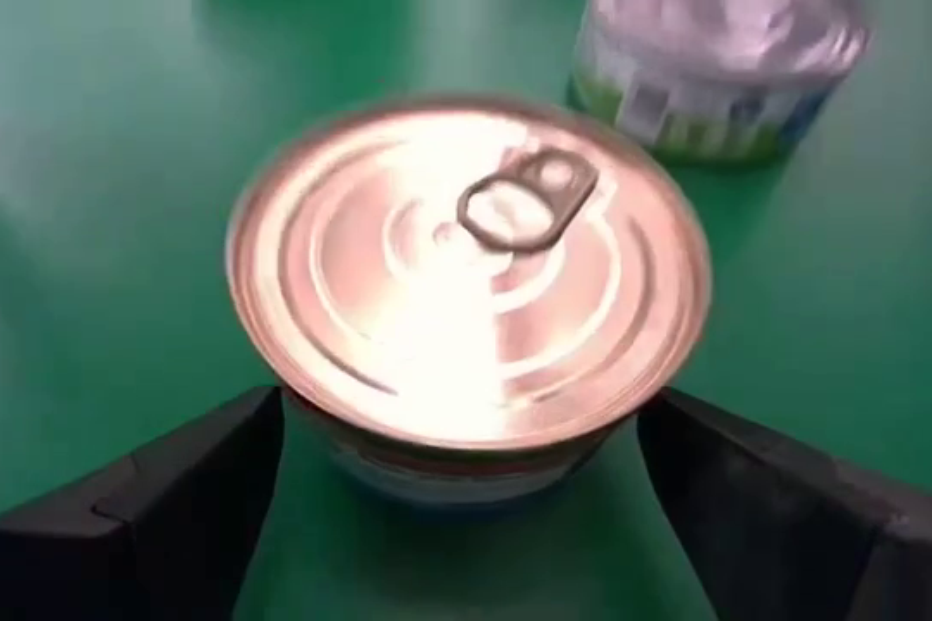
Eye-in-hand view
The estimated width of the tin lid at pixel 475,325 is 7.8 cm.
